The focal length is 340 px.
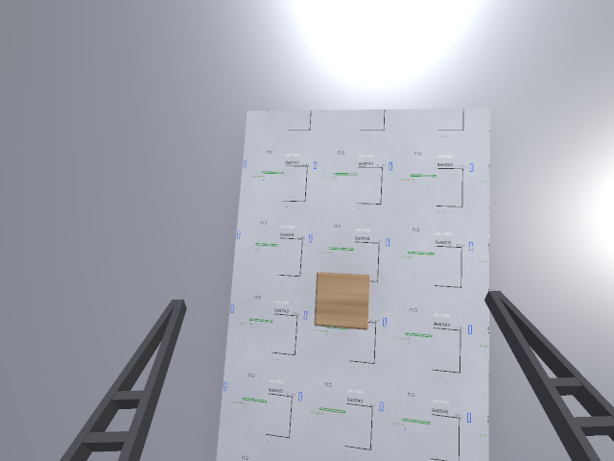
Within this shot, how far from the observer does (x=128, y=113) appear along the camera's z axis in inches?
10.55

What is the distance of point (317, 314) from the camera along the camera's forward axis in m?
0.19

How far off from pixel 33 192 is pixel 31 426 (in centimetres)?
17.7

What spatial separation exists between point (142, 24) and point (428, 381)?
0.34 metres

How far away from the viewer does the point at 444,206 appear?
0.21 m

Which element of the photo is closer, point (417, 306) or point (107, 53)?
point (417, 306)

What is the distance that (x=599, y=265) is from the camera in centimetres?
20.4

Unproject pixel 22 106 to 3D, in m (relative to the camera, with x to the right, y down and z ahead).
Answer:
(-0.240, -0.105, 0.285)

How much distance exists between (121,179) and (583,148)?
1.059 ft

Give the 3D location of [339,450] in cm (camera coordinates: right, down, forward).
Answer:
(2.0, 13.4, 20.6)

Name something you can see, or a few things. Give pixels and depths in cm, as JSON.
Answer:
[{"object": "book", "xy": [423, 288], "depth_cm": 20.9}, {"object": "block", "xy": [342, 301], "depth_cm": 18.7}]

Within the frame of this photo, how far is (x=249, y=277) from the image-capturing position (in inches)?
8.94

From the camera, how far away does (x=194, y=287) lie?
0.794 feet

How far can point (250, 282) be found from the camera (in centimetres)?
22.7

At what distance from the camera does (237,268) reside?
0.752 feet

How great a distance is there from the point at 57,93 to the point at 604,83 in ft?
1.33

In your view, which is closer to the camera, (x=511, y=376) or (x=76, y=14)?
(x=511, y=376)
